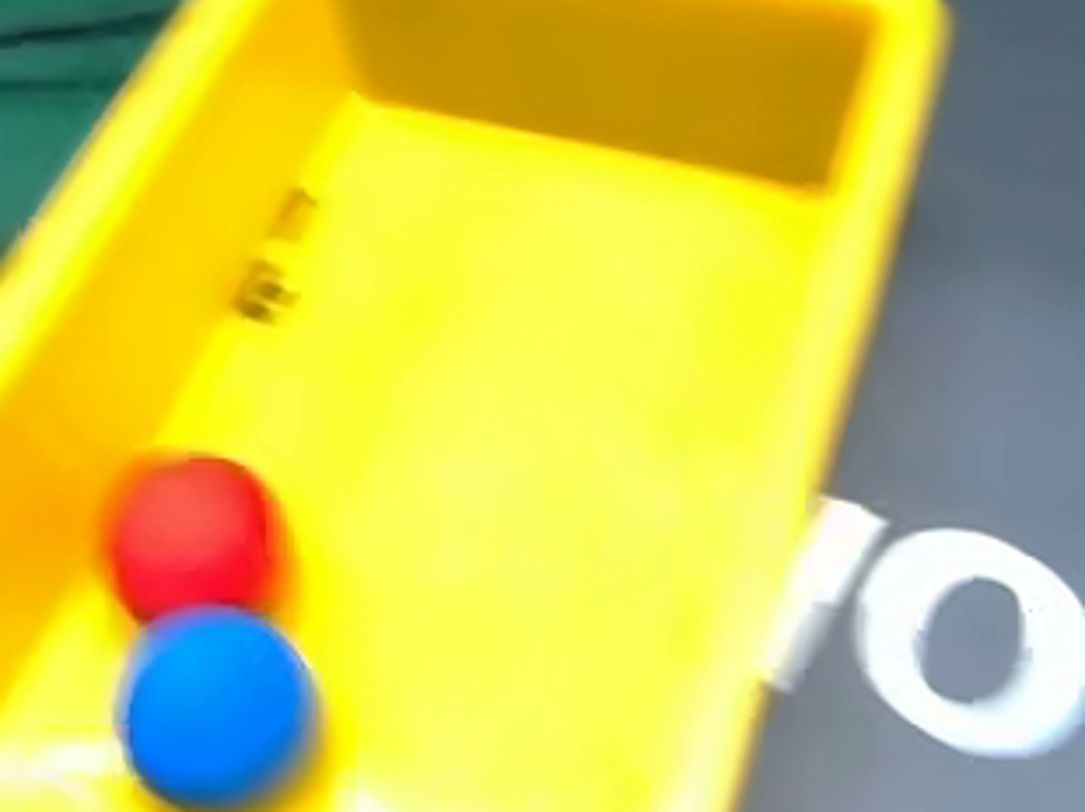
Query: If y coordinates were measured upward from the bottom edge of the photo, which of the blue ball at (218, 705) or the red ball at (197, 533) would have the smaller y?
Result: the blue ball
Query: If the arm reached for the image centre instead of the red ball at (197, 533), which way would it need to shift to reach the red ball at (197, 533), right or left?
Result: left
